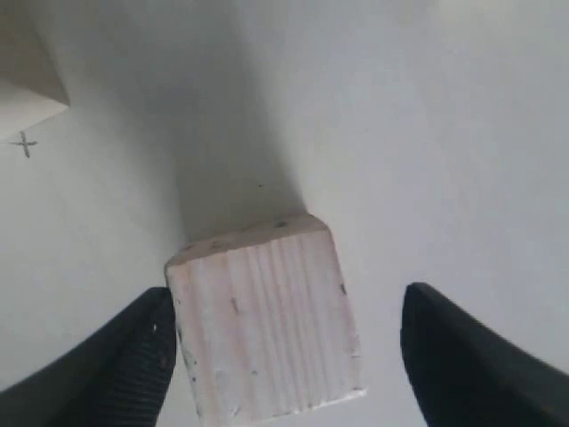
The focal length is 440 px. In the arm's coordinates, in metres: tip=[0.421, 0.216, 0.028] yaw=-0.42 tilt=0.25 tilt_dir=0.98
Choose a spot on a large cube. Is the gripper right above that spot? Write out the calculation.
Large cube: at (28, 90)
Spot straight below the gripper: (288, 316)
Gap right in the image: about -0.078 m
Gap up in the image: about 0.062 m
Image right, in the arm's axes = (cos(yaw), sin(yaw)) = (cos(-0.42), sin(-0.42)) = (0.913, -0.408)
Image up, in the arm's axes = (-sin(yaw), cos(yaw)) = (0.408, 0.913)
Move = gap right * image right + gap up * image up = -0.078 * (0.913, -0.408) + 0.062 * (0.408, 0.913) = (-0.046, 0.088) m
Target = tip + move = (0.421, 0.216) + (-0.046, 0.088) = (0.375, 0.304) m
Distance to move = sqrt((-0.046)^2 + 0.088^2) = 0.099 m
Lined up (within 0.02 m)? 0.099 >= 0.02, so no
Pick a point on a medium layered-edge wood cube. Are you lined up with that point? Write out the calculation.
Medium layered-edge wood cube: at (266, 322)
Spot straight below the gripper: (288, 316)
Gap right in the image: about -0.007 m
Gap up in the image: about -0.002 m
Image right, in the arm's axes = (cos(yaw), sin(yaw)) = (cos(-0.42), sin(-0.42)) = (0.913, -0.408)
Image up, in the arm's axes = (-sin(yaw), cos(yaw)) = (0.408, 0.913)
Move = gap right * image right + gap up * image up = -0.007 * (0.913, -0.408) + (-0.002) * (0.408, 0.913) = (-0.007, 0.001) m
Target = tip + move = (0.421, 0.216) + (-0.007, 0.001) = (0.414, 0.217) m
Distance to move = sqrt((-0.007)^2 + 0.001^2) = 0.007 m
Lined up (within 0.02 m)? 0.007 < 0.02, so yes
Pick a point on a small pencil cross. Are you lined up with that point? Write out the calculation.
Small pencil cross: at (26, 143)
Spot straight below the gripper: (288, 316)
Gap right in the image: about -0.094 m
Gap up in the image: about 0.047 m
Image right, in the arm's axes = (cos(yaw), sin(yaw)) = (cos(-0.42), sin(-0.42)) = (0.913, -0.408)
Image up, in the arm's axes = (-sin(yaw), cos(yaw)) = (0.408, 0.913)
Move = gap right * image right + gap up * image up = -0.094 * (0.913, -0.408) + 0.047 * (0.408, 0.913) = (-0.067, 0.081) m
Target = tip + move = (0.421, 0.216) + (-0.067, 0.081) = (0.354, 0.297) m
Distance to move = sqrt((-0.067)^2 + 0.081^2) = 0.105 m
Lined up (within 0.02 m)? 0.105 >= 0.02, so no
